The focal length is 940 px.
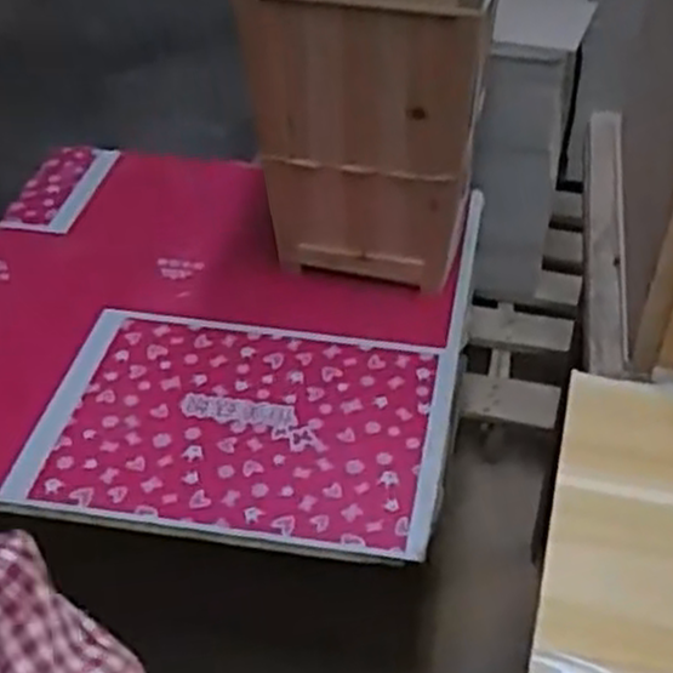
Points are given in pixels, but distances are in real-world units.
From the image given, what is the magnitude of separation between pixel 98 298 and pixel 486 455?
0.64 m

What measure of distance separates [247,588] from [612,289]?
686 millimetres

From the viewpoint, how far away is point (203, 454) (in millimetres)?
959

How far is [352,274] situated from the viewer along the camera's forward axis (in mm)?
1143

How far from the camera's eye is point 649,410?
1.892 feet

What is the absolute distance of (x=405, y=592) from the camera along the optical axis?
117.7cm

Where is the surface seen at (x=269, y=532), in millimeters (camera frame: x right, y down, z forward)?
(-63, 187, 888)

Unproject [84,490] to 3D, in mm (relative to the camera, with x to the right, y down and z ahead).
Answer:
(-243, 149, 915)

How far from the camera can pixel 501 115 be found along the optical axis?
1357 mm

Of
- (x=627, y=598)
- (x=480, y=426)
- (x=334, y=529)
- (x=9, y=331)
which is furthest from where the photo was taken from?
(x=480, y=426)

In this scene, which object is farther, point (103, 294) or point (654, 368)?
point (103, 294)

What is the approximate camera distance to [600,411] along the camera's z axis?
579 mm

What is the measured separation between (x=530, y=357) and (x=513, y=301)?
0.12 m

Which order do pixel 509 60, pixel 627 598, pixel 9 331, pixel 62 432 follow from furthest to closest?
pixel 509 60 → pixel 9 331 → pixel 62 432 → pixel 627 598

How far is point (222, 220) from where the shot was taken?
1.19 m

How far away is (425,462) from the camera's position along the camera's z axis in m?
0.94

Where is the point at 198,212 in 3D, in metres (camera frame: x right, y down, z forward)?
(-0.175, -0.157, 1.205)

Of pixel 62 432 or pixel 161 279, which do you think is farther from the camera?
pixel 161 279

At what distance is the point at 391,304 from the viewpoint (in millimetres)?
1116

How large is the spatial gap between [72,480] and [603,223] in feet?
1.83

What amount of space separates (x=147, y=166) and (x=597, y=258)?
29.35 inches

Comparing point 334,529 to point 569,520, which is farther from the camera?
point 334,529

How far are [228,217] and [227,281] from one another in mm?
90
